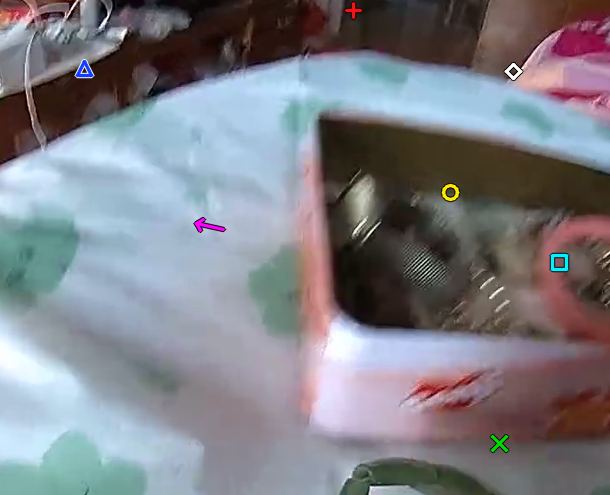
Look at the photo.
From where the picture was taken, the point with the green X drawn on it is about 170 mm away.
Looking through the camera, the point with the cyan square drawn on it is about 252 mm away.
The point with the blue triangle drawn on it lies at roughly 1074 mm from the camera.
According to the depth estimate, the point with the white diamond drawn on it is 2901 mm from the camera.
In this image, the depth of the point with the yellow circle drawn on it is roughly 290 mm.
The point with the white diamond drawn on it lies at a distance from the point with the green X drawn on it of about 3151 mm.
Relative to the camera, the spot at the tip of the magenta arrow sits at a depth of 243 mm.
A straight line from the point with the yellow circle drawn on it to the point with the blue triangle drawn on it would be 1024 mm long.
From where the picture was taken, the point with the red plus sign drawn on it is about 3302 mm away.
